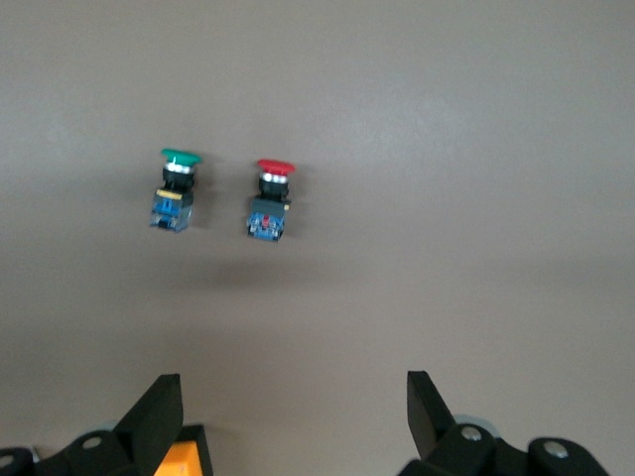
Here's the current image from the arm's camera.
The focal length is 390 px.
Q1. What depth would a depth sensor at the camera report for the red button at (271, 197) in m? Number only.
A1. 0.387

Q2. Estimate how far from the lens the green-capped button at (177, 189) is. In m, please. Number only.
A2. 0.381

Q3. camera to point (547, 87) distance pls
In m, please. Number only.
A3. 0.387

Q4. What's the distance to point (20, 438) from the camera position in m? Number only.
A4. 0.466

Q5. Along the viewing direction, how far away is point (118, 25) in m? Number only.
A5. 0.371

Q6. From the green-capped button at (177, 189), how far is the red button at (271, 197) in m? Number only.
A6. 0.094

Q7. how much deeper in the frame is point (518, 397) than point (472, 135)
In m, please. Number only.
A7. 0.065

